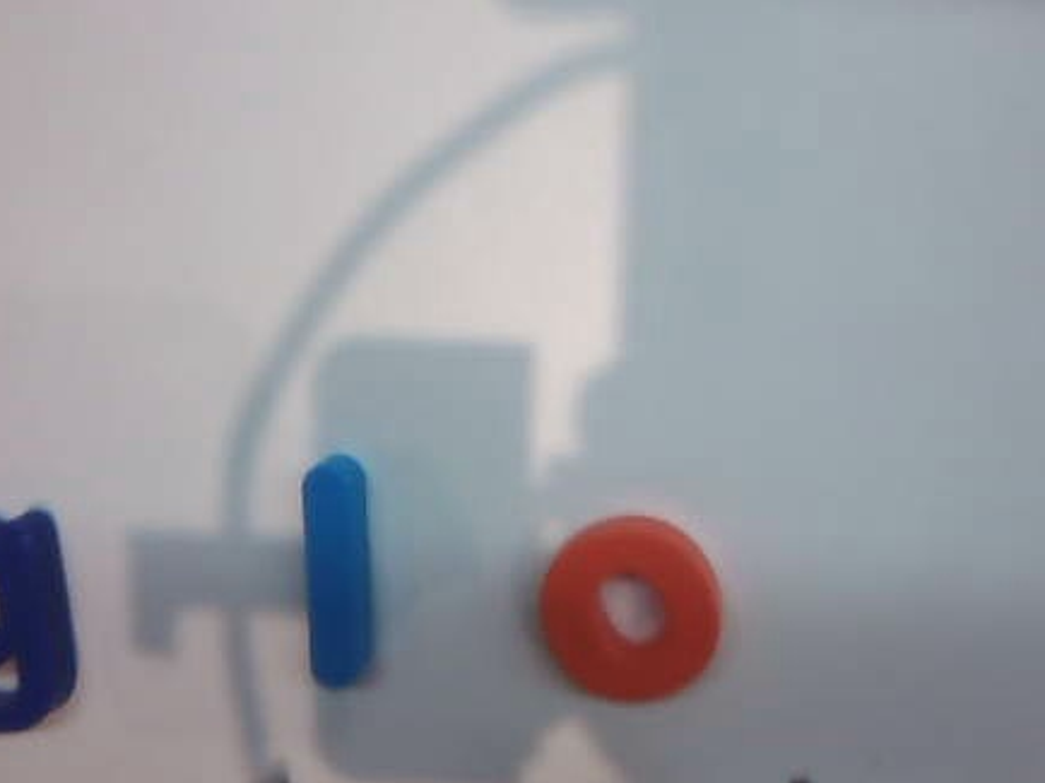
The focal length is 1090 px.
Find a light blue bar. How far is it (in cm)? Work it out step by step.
Location: (338, 569)
Opposite edges: (333, 454), (344, 687)
Span in the image = √((344 - 333)² + (687 - 454)²) = 233 px
Actual span ≈ 3.3 cm
Depth = focal length × actual span / span in the image = 1090 × 3.3 / 233 = 15.4 cm
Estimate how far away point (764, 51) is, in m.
0.141
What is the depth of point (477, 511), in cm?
15.5
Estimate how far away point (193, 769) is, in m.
0.166
